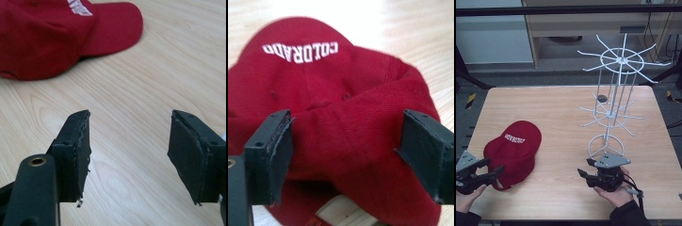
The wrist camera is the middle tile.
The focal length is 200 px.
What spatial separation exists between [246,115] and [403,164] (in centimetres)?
10.5

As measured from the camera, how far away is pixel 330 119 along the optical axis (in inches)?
4.30

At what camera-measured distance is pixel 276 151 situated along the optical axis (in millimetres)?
76

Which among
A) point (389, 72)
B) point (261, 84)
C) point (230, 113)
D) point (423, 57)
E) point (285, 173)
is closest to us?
point (285, 173)

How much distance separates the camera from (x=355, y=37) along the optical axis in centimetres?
31.0

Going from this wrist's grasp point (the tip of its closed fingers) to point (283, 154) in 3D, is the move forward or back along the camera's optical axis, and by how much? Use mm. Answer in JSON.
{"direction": "back", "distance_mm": 26}

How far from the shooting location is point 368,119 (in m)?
0.110

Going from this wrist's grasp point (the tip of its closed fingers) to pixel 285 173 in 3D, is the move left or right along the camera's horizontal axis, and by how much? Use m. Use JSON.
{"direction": "left", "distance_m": 0.026}

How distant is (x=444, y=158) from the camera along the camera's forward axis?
2.89 inches

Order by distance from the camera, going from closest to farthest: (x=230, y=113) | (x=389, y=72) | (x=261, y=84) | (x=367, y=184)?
(x=367, y=184), (x=230, y=113), (x=261, y=84), (x=389, y=72)

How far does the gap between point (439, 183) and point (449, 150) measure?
1.3 centimetres

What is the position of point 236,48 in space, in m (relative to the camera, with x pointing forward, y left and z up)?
(0.266, 0.142, 0.088)

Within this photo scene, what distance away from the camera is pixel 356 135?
0.103 meters

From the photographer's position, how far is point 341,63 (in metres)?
0.194

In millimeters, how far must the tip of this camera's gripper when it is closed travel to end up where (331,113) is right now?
10

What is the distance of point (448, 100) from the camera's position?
25.2cm

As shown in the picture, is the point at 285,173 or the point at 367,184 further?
the point at 367,184

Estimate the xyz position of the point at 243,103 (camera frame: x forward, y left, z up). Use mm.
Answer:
(142, 71, 7)

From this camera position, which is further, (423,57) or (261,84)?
(423,57)

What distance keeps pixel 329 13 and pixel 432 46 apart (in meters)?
0.174

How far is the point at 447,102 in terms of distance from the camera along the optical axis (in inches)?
9.82

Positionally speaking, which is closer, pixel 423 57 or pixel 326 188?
pixel 326 188

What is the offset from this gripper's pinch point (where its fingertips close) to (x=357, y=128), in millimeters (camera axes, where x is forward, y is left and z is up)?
(-8, -7, -1)

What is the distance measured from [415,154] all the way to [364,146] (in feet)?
0.075

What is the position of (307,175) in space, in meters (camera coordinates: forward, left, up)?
(0.118, 0.020, -0.037)

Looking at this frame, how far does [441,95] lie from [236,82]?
226 millimetres

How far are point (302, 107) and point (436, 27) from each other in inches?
11.55
